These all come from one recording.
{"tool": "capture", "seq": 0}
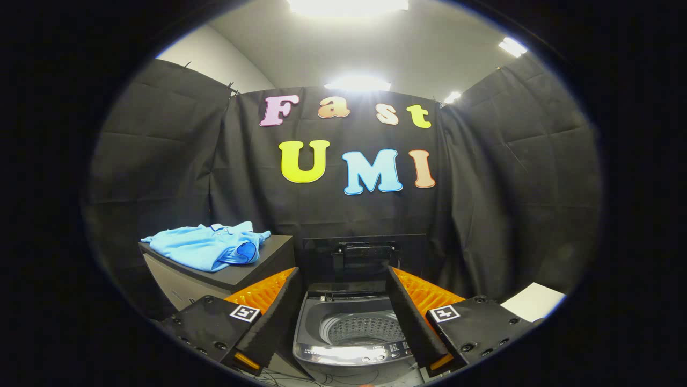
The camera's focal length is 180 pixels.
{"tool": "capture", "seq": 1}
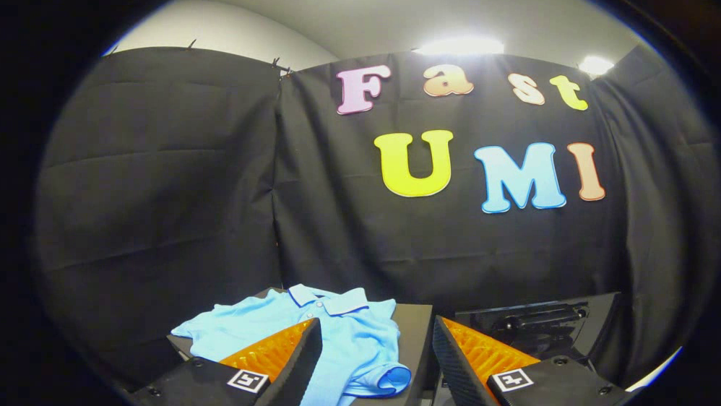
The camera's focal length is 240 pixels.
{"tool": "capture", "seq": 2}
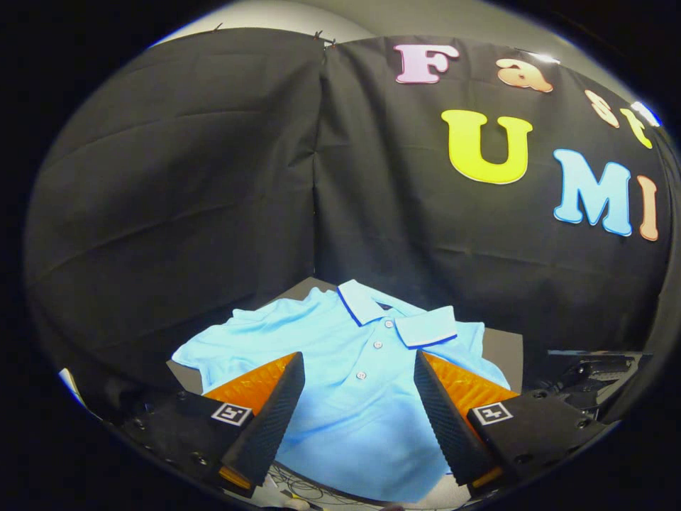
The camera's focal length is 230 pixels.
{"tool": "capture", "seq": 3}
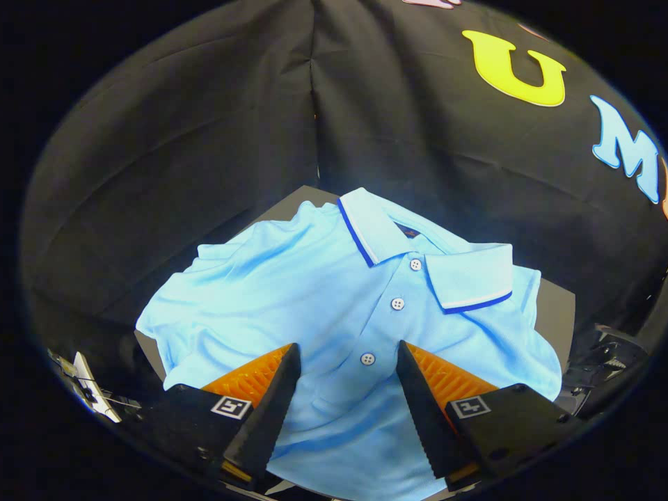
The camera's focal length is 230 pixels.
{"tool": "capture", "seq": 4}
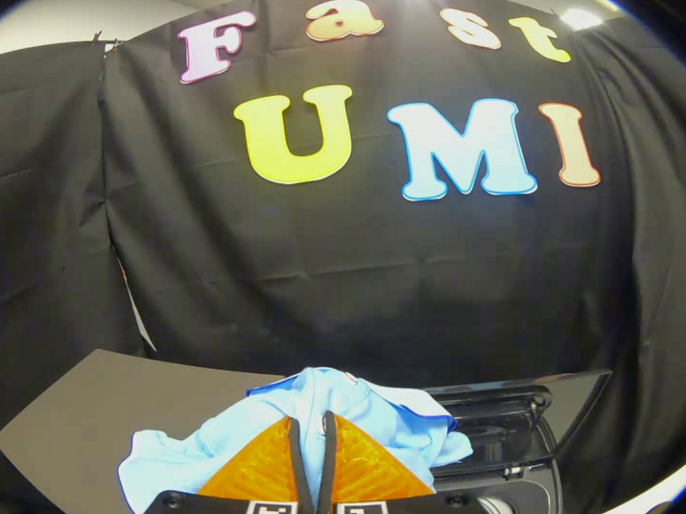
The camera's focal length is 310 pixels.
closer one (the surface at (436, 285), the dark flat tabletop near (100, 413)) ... The dark flat tabletop near (100, 413)
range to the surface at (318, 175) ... 33.1 inches
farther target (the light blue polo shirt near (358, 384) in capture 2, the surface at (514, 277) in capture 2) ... The surface at (514, 277) in capture 2
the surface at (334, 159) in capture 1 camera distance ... 41.2 inches
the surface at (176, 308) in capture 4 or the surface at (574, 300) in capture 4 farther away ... The surface at (176, 308) in capture 4
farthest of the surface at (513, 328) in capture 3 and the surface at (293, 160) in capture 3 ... The surface at (293, 160) in capture 3
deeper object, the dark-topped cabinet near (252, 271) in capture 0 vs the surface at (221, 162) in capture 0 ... The surface at (221, 162) in capture 0
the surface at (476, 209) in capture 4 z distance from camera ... 30.8 inches
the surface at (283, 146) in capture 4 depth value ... 32.8 inches
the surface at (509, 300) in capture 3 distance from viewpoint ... 5.3 inches
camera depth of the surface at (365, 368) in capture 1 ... 7.4 inches
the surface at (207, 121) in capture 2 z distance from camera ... 19.9 inches
